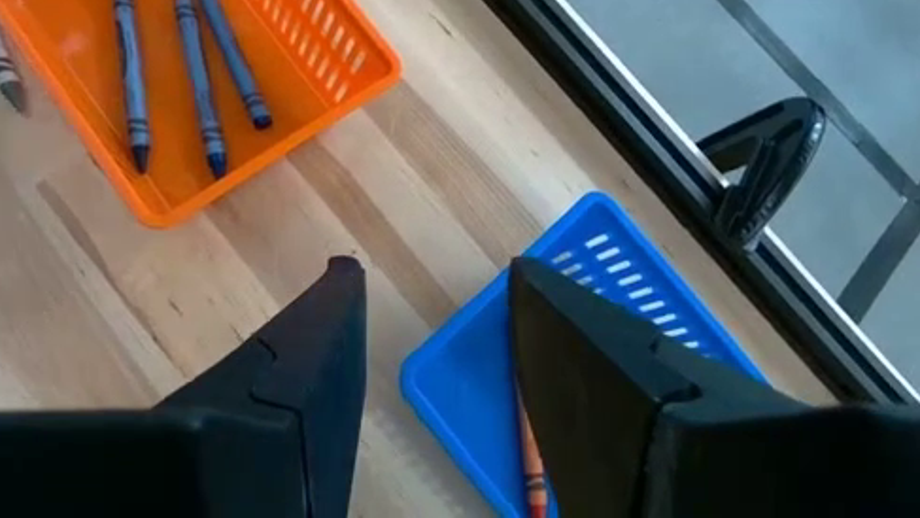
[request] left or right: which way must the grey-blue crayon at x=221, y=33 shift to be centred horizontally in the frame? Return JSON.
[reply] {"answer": "right"}
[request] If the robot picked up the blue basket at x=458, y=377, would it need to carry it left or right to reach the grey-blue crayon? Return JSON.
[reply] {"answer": "left"}
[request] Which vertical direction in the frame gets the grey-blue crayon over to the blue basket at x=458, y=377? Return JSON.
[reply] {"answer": "down"}
